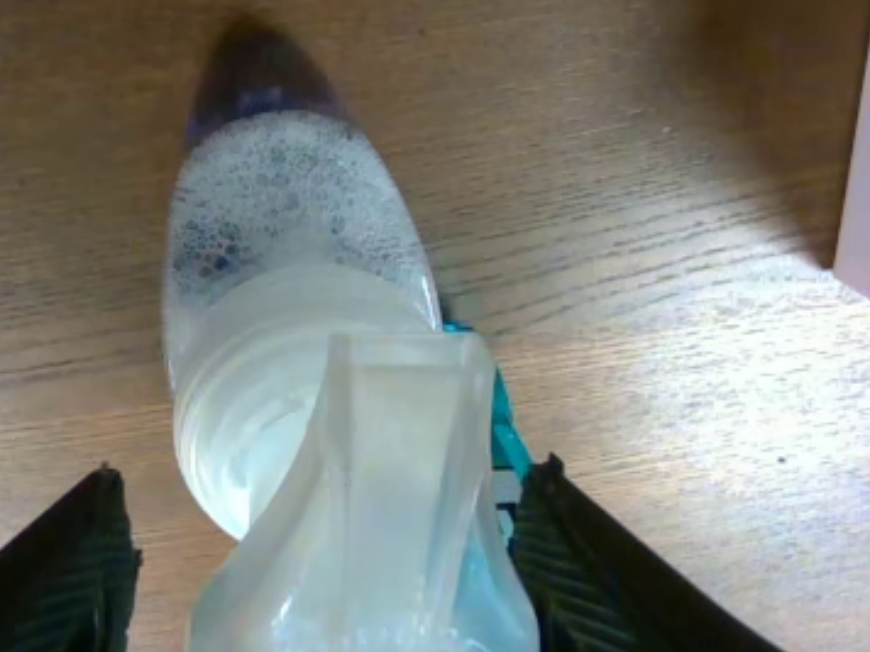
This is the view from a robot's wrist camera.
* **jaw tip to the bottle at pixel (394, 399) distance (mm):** 26
